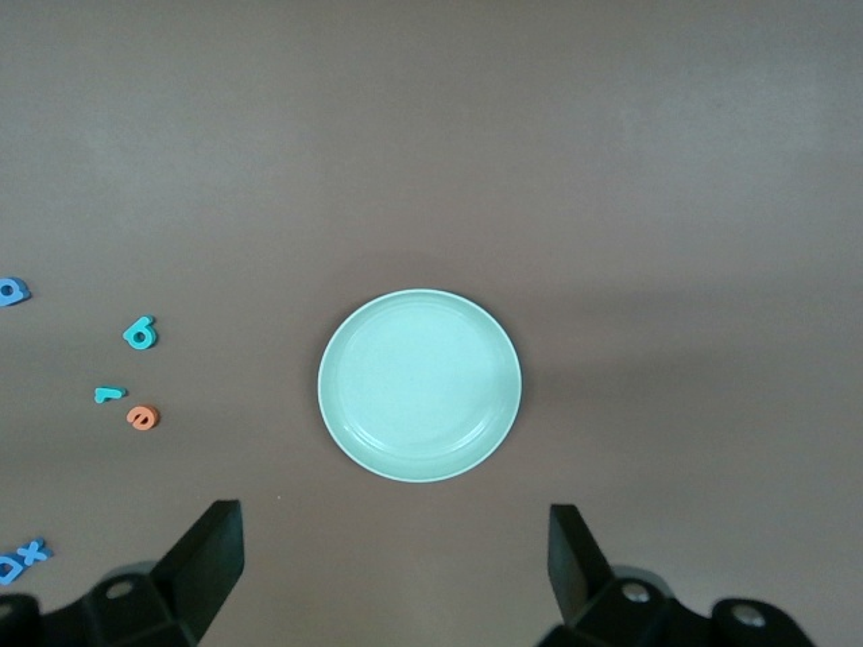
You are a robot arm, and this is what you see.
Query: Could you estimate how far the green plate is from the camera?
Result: 530 mm
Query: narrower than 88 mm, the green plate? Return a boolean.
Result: false
